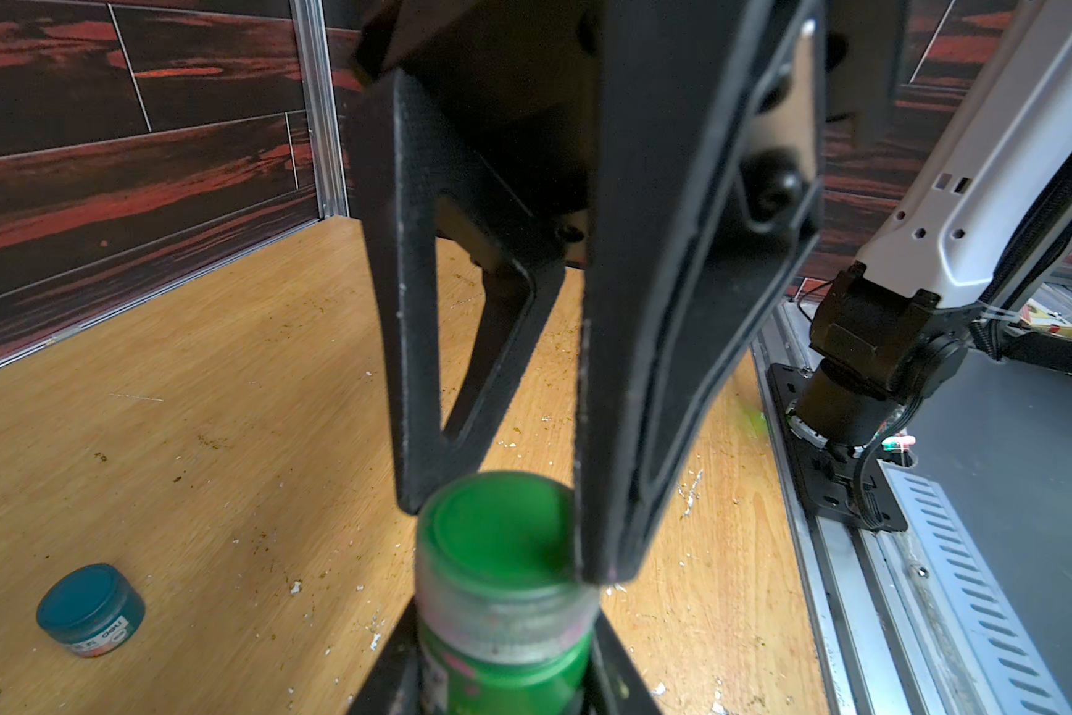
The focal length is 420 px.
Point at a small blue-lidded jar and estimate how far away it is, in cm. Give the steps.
Location: (91, 613)
Endpoints: (60, 580), (122, 642)
Apparent size = √((122 - 60)² + (642 - 580)²) = 88 px
Real size ≈ 4.3 cm
Depth = focal length × real size / apparent size = 420 × 4.3 / 88 = 20.5 cm
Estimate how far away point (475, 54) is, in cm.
7.1
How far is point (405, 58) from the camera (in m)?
0.07
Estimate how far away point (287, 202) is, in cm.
68.5
